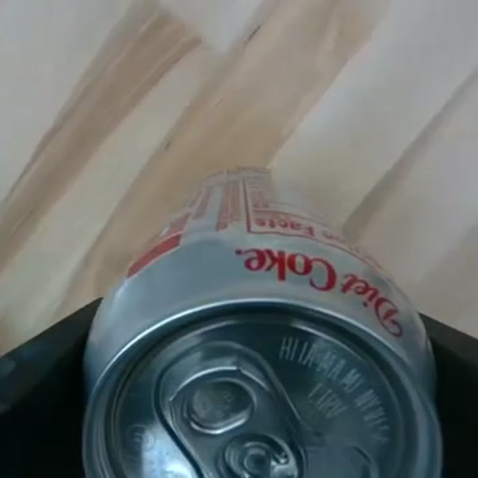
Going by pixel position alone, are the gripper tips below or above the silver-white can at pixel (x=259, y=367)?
above
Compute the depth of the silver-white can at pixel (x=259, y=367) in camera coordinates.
0.067 m
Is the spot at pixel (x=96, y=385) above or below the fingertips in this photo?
below
